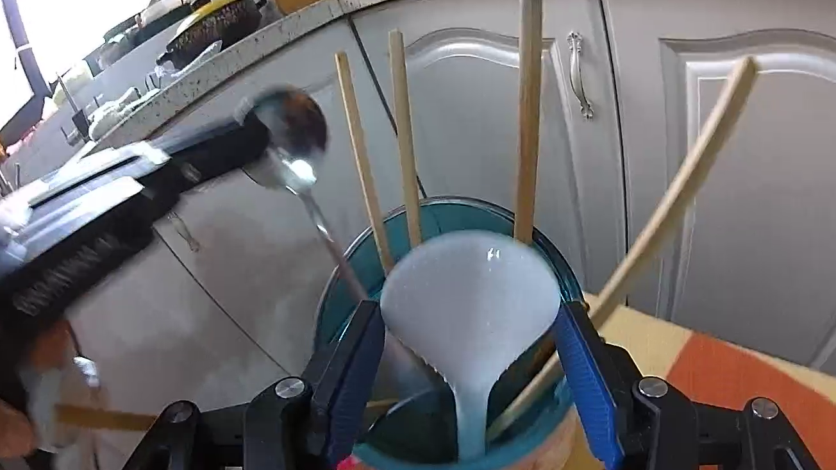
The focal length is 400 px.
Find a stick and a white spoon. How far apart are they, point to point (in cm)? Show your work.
Stick: pixel (715, 133), depth ≈ 8.4 cm
White spoon: pixel (468, 298), depth ≈ 11.5 cm
Difference in the image plane ≈ 7.7 cm
Depth difference = 11.5 − 8.4 = 3.1 cm
Total distance = √(difference in the image plane² + depth difference²) = √(7.7² + 3.1²) = 8.3 cm
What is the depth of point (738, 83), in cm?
7.7
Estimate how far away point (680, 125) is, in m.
0.384
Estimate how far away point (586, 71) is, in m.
0.417
